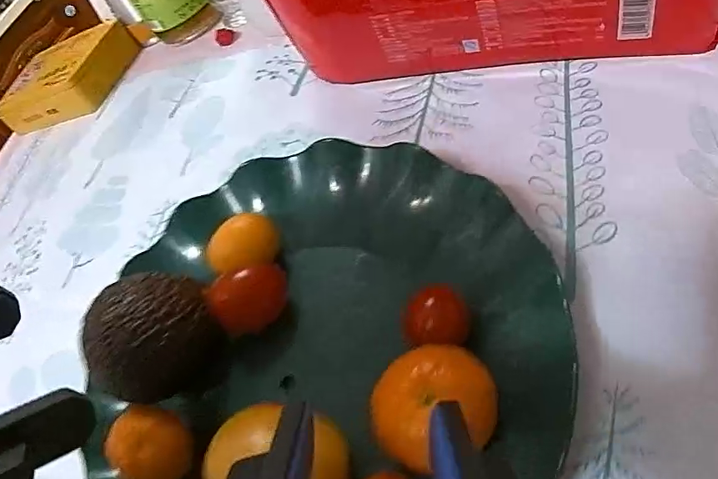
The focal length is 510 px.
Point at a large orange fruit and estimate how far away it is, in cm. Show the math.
Position in the image: (430, 373)
Opposite edges: (374, 433), (491, 376)
Apparent span = sqrt((491 - 374)^2 + (433 - 376)^2) = 130 px
Actual span ≈ 4.6 cm
Depth = focal length * actual span / apparent span = 510 * 4.6 / 130 = 18.0 cm
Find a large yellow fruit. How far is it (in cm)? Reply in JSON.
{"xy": [249, 433], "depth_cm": 16.8}
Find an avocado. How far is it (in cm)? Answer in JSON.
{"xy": [152, 335], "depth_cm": 20.3}
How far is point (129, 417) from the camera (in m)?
0.203
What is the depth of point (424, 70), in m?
0.298
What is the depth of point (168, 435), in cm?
20.3
